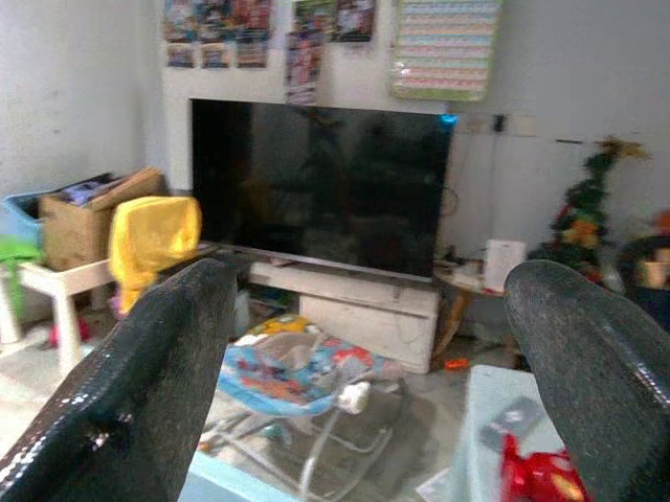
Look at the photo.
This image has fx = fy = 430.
the red wrapper at (538, 474) camera range: 554 millimetres
depth at the surface at (59, 300): 1344 millimetres
estimated 3D distance, the red wrapper at (538, 474) to the surface at (241, 435): 866 millimetres
depth at the surface at (241, 435): 1192 millimetres
farther of the surface at (258, 408) and the surface at (595, 387): The surface at (258, 408)
the surface at (180, 375) camera distance: 68 millimetres
the surface at (162, 300) depth estimate: 73 millimetres
